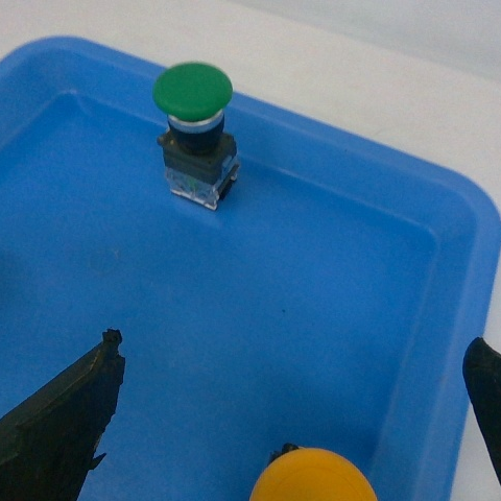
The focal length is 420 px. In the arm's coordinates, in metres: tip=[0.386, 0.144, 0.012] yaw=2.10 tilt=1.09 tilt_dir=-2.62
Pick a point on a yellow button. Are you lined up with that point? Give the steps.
Yellow button: pixel (313, 475)
Going straight down, the gripper lands at: (270, 436)
Error right in the image ≈ 0.009 m
Error up in the image ≈ -0.023 m
Image right, in the arm's axes = (cos(yaw), sin(yaw)) = (cos(2.10), sin(2.10)) = (-0.505, 0.863)
Image up, in the arm's axes = (-sin(yaw), cos(yaw)) = (-0.863, -0.505)
Move = error right × image right + error up × image up = 0.009 × (-0.505, 0.863) + (-0.023) × (-0.863, -0.505) = (0.015, 0.019) m
New position = tip + move = (0.386, 0.144) + (0.015, 0.019) = (0.401, 0.163) m
Length of the move = √(0.015² + 0.019²) = 0.024 m
Lined up (within 0.02 m)? 0.024 ≥ 0.02, so no
